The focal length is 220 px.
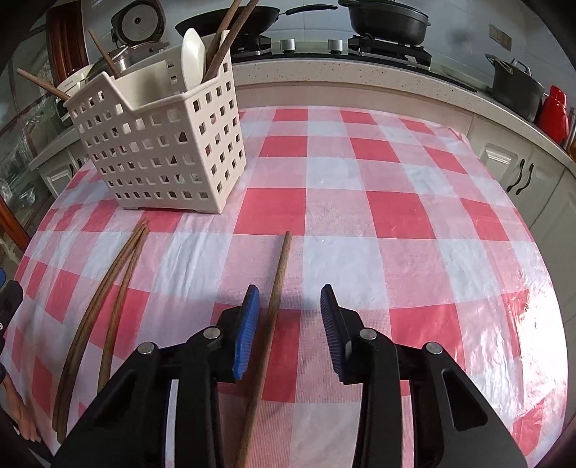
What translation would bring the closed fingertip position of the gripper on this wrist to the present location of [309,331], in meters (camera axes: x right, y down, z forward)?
(0.011, 0.018, -0.006)

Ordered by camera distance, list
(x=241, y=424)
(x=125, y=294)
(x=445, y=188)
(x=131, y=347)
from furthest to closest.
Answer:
(x=445, y=188) → (x=125, y=294) → (x=131, y=347) → (x=241, y=424)

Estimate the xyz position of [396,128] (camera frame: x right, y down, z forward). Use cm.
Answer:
(17.2, -17.6, 29.7)

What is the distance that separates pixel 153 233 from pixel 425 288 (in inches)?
9.06

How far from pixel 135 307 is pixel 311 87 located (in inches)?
15.85

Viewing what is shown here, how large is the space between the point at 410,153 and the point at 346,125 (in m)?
0.108

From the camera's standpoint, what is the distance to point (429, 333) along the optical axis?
11.3 cm

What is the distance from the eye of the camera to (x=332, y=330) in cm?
8.9

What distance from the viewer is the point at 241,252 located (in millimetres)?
161

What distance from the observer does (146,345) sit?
0.063 meters

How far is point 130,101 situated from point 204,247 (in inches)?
5.48

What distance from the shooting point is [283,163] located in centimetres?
23.3

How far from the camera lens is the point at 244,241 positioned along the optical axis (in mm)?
168

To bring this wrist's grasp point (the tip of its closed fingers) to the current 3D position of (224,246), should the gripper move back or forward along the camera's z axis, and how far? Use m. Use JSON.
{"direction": "forward", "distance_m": 0.036}

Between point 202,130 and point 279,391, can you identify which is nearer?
point 279,391

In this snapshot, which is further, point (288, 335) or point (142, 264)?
point (142, 264)

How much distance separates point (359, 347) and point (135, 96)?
0.224m

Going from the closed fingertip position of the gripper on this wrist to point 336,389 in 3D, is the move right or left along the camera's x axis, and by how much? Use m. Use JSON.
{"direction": "right", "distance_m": 0.025}

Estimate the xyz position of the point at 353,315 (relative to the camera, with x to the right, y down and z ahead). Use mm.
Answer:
(28, 34, 90)

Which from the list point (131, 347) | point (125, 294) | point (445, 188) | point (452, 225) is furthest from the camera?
point (445, 188)

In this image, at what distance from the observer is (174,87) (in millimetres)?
160

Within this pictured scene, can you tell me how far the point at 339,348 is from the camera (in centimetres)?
7.3

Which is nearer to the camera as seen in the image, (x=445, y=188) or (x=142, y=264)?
(x=142, y=264)

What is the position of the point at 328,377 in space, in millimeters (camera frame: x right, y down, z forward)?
(22, 78, 105)

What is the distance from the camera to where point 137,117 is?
11.3 cm

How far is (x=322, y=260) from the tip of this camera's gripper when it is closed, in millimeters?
39

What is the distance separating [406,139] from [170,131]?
0.997 ft
